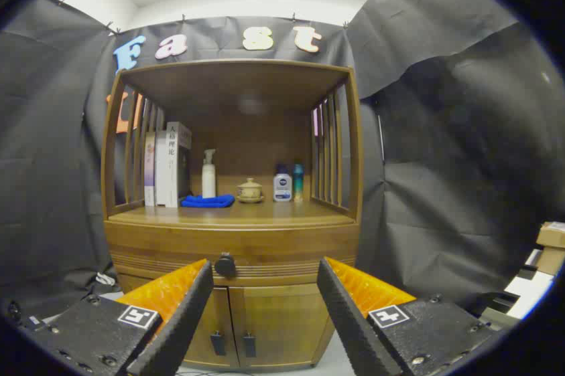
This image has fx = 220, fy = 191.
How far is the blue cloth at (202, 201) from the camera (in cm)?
63.8
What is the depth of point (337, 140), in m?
0.50
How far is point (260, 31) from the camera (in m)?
1.07
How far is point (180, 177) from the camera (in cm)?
60.0
